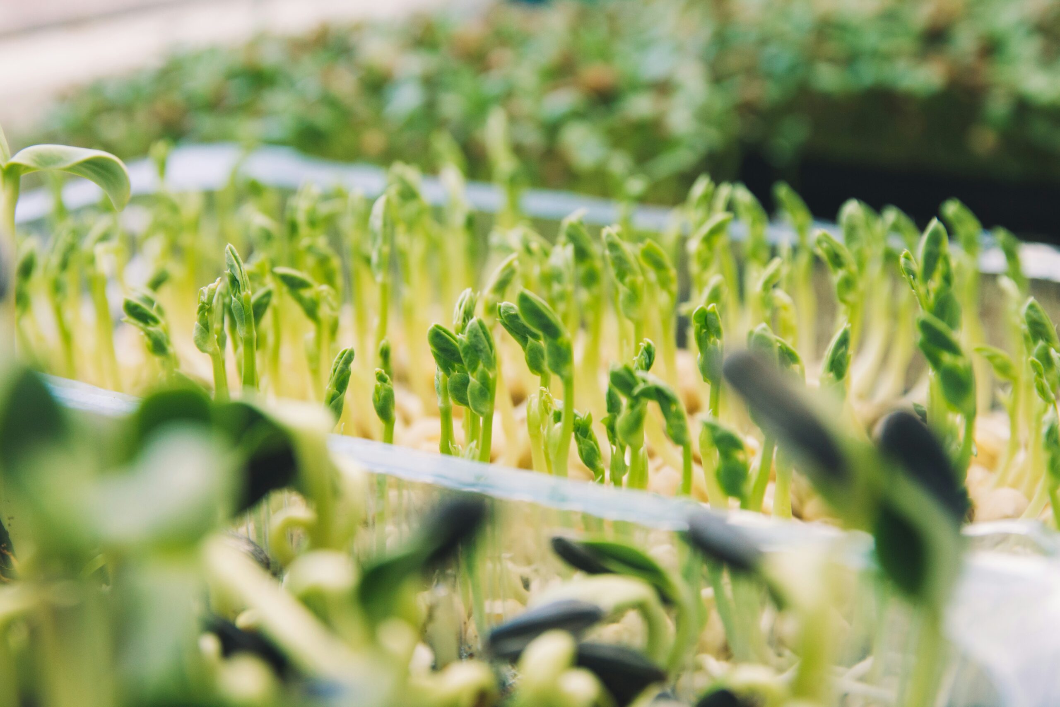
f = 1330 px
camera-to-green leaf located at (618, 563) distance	0.15 m
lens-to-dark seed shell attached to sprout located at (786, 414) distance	0.12 m
